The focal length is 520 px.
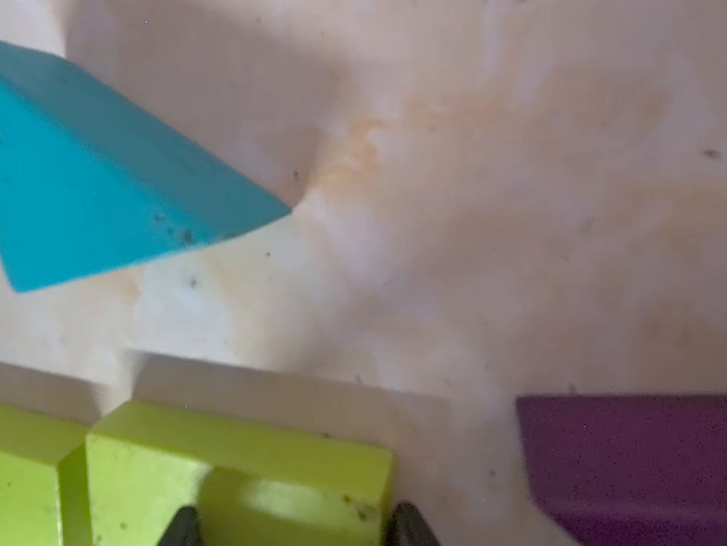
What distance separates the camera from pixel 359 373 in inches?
3.96

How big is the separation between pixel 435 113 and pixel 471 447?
5.6 centimetres

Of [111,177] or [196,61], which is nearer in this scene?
[111,177]

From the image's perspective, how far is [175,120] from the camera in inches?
3.80

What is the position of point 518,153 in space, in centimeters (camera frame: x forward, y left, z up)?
(8.8, -2.4, 1.8)

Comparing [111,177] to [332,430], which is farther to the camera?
[332,430]

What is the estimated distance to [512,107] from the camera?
0.284 feet

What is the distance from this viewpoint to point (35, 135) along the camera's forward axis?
2.71 inches

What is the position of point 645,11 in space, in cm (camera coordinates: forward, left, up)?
(8.1, -4.0, 3.5)

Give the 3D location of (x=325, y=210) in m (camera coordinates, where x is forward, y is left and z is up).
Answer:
(0.095, 0.008, 0.011)

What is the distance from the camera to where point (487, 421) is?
0.322ft

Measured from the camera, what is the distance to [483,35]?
0.279 ft

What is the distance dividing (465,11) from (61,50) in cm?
8.0

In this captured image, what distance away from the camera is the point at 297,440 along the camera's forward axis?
3.96 inches

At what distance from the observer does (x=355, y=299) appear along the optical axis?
9.8 cm

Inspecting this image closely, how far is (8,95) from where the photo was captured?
68 mm

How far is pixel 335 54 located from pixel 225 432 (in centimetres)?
7.0

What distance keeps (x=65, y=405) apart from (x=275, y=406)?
0.055 meters

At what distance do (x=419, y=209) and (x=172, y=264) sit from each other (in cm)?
5.1

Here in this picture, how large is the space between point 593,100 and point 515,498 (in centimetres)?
6.4
